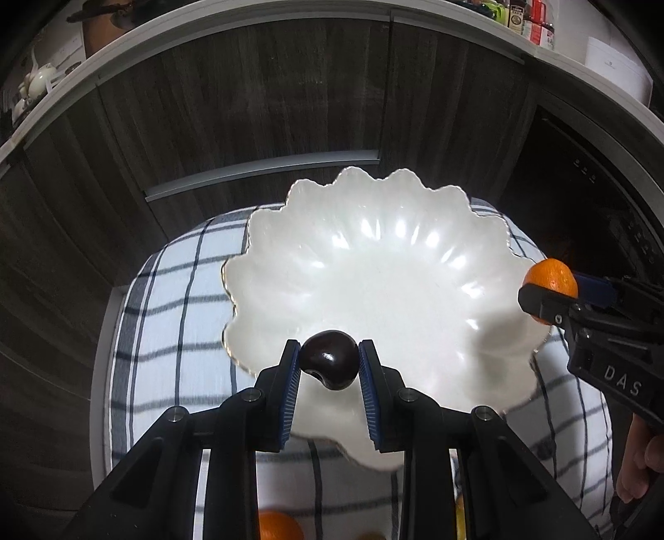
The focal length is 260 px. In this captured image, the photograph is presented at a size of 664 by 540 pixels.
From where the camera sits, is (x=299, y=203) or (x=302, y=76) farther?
(x=302, y=76)

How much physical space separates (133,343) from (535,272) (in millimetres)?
362

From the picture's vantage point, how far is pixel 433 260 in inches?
10.53

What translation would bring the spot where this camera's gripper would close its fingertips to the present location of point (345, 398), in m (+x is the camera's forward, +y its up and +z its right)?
(0.055, -0.056, 0.013)

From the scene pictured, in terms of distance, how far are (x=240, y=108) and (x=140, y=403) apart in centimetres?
49.9

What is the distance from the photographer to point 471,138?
1.594 feet

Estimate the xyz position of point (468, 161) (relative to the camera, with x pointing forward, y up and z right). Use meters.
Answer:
(0.547, 0.320, 0.369)

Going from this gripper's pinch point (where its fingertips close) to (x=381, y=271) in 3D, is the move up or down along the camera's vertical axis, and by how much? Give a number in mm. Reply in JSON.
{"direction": "up", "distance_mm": 47}

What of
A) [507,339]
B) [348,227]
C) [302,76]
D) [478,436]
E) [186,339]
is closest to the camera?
[478,436]

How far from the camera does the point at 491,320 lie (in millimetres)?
213

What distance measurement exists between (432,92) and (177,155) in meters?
0.559

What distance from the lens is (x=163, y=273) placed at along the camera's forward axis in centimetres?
26.6

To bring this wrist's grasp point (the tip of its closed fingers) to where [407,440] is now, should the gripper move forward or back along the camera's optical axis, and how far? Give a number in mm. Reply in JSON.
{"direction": "back", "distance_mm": 70}

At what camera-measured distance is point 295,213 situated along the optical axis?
0.817 ft

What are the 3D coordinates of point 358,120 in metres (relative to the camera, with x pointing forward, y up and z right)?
(0.447, 0.335, 0.061)

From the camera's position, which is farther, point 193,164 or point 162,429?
point 193,164

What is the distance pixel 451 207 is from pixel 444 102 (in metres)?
0.366

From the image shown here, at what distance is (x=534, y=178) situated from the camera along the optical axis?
450 millimetres

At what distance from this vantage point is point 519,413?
171mm

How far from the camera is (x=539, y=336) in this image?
6.09 inches

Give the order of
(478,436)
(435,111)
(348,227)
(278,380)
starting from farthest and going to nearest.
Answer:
(435,111) > (348,227) > (278,380) > (478,436)

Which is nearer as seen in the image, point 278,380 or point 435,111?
point 278,380

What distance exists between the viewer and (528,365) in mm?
146

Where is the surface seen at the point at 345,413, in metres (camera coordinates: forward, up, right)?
(0.171, -0.097, 0.012)

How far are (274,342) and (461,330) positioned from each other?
0.174 m

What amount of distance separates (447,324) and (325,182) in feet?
1.476

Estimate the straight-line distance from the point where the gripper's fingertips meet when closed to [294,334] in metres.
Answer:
0.093
